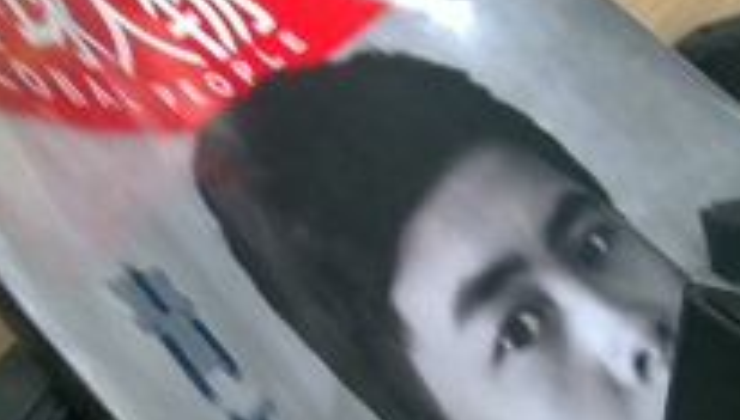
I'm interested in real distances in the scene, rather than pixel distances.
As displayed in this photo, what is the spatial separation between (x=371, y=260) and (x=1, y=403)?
0.333ft

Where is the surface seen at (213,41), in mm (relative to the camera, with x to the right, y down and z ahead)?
(-34, -36, 173)

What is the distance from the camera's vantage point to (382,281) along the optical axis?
0.519 feet

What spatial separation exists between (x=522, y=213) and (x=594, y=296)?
2.4cm

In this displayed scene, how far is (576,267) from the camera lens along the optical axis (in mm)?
177

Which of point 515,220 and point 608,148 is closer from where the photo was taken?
point 515,220

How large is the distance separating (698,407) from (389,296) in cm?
7.5

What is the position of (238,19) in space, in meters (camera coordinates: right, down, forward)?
(-0.030, -0.043, 0.179)

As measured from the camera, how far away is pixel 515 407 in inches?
5.96

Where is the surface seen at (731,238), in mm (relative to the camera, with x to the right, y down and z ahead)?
(78, 7, 173)

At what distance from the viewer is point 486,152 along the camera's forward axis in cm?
18.8

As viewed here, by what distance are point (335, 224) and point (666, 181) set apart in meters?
0.091

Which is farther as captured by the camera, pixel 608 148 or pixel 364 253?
pixel 608 148

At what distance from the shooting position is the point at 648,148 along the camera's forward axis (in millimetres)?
205

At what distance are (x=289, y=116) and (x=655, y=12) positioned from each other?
14.2 cm

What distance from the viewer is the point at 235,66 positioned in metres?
0.174

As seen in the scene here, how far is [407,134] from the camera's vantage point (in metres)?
0.183

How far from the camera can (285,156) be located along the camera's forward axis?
0.167m

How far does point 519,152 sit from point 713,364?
0.355 ft

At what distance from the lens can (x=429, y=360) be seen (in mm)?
152
